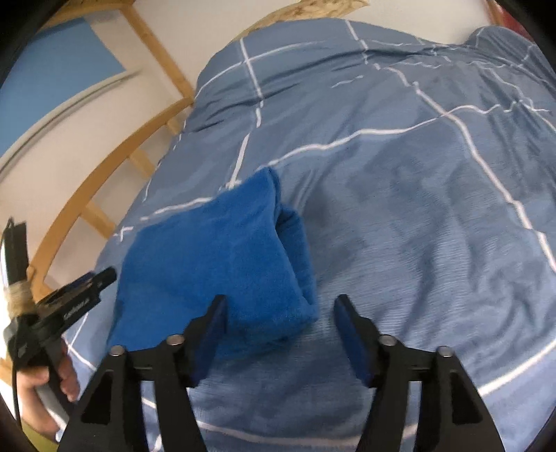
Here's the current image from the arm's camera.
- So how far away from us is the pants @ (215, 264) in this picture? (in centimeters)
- In this image, the depth of the pants @ (215, 264) is roughly 13.9 cm.
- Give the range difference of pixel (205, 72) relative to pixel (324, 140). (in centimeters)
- The offset in depth of pixel (205, 72) relative to pixel (324, 140) is 23.7 cm.
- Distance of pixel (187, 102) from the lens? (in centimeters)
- Looking through the camera, pixel (187, 102) is about 84.7 cm away.
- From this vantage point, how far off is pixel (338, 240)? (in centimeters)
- The distance between the lens and pixel (338, 240) is 17.1 cm.
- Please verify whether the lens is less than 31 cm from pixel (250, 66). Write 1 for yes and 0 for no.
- 0
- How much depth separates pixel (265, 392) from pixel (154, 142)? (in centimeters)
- Compared with pixel (265, 392), pixel (154, 142) is farther from the lens by 57.7 cm.
